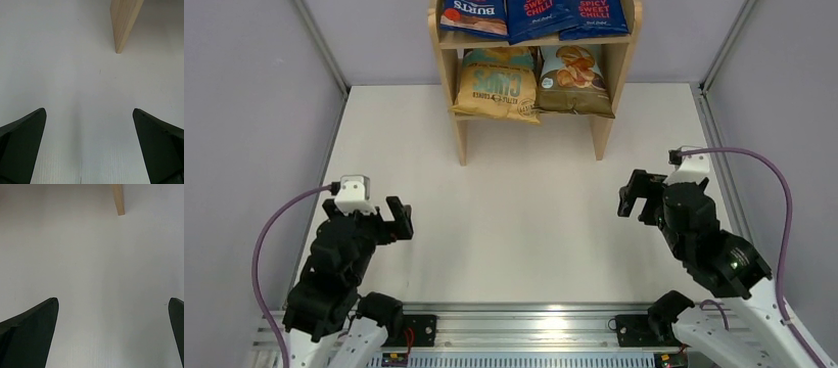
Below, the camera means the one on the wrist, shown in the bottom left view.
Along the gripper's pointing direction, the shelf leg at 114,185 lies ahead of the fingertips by 0.28 metres.
